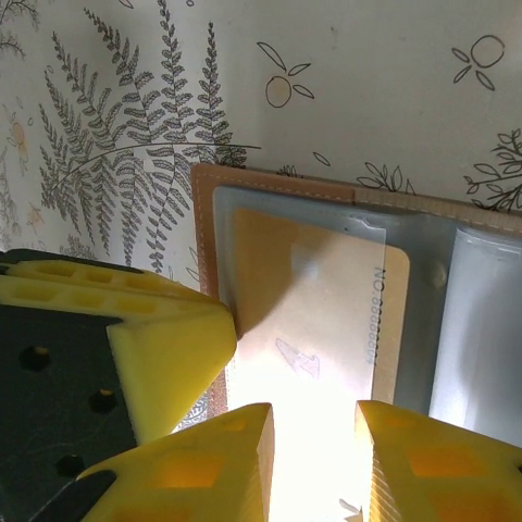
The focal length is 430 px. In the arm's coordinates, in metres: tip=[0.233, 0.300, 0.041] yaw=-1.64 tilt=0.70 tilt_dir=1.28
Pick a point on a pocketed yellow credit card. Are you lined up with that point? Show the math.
Pocketed yellow credit card: pixel (307, 305)
Where the gripper would land if lowered vertically: (359, 386)
Gap right in the image ≈ -0.016 m
Gap up in the image ≈ 0.018 m
Image right, in the arm's axes = (cos(yaw), sin(yaw)) = (cos(-1.64), sin(-1.64)) = (-0.069, -0.998)
Image up, in the arm's axes = (-sin(yaw), cos(yaw)) = (0.998, -0.069)
Move = gap right · image right + gap up · image up = -0.016 · (-0.069, -0.998) + 0.018 · (0.998, -0.069) = (0.019, 0.015) m
Target = tip + move = (0.233, 0.300) + (0.019, 0.015) = (0.252, 0.315) m
Length of the move = √(0.019² + 0.015²) = 0.024 m
Lined up (within 0.02 m)? 0.024 ≥ 0.02, so no
